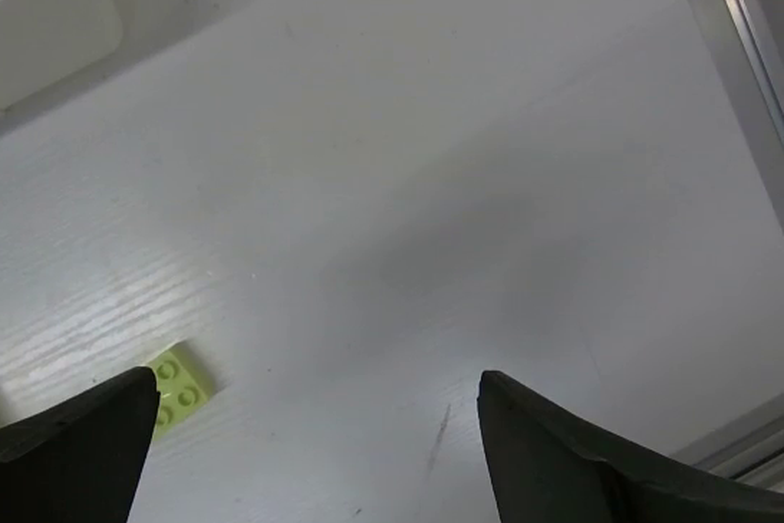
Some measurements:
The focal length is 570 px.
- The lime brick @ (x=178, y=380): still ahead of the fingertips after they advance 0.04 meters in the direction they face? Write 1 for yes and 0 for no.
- 1
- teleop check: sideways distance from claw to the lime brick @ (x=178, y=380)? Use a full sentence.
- The off-center distance of the lime brick @ (x=178, y=380) from the gripper centerline is 72 millimeters left.
